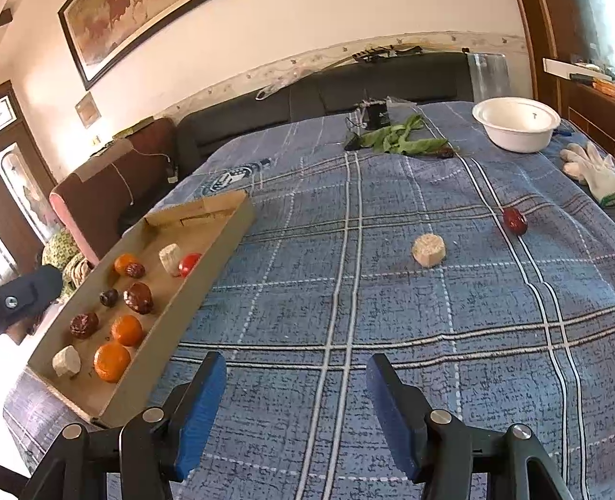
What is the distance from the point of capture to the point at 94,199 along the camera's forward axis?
1268 mm

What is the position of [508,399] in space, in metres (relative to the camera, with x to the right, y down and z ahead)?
(0.114, 0.079, 0.119)

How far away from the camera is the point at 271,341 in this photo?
0.207m

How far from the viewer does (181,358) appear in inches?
8.35

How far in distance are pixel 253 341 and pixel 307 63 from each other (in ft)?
5.319

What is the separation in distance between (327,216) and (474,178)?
7.05 inches

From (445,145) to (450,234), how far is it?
0.236m

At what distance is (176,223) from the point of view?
0.411 m

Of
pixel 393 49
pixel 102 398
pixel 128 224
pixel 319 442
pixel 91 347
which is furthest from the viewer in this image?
pixel 128 224

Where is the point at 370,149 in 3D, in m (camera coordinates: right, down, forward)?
(0.105, -0.168, 0.458)

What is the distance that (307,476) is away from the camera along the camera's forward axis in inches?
4.75

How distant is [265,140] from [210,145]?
3.523ft

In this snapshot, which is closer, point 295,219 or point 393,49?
point 295,219

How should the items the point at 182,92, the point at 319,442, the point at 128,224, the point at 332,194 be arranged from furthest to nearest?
the point at 182,92 → the point at 128,224 → the point at 332,194 → the point at 319,442

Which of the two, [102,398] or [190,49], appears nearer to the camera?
[102,398]

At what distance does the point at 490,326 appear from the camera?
0.162 m

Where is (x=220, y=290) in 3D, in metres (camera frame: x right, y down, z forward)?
(-0.084, 0.038, 0.271)

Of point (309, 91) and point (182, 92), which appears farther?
point (182, 92)

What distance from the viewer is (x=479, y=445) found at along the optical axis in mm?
59

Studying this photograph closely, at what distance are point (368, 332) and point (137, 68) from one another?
2.340m

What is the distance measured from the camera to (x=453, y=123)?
48.2 cm

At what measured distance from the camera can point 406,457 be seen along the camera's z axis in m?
0.061

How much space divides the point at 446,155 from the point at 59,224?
12.150 feet
